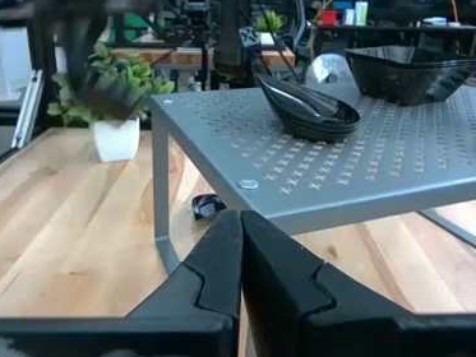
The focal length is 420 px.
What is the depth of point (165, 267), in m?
0.389
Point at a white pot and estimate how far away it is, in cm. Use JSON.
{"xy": [115, 134], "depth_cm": 57.9}
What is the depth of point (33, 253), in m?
0.406
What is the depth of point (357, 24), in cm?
374.8
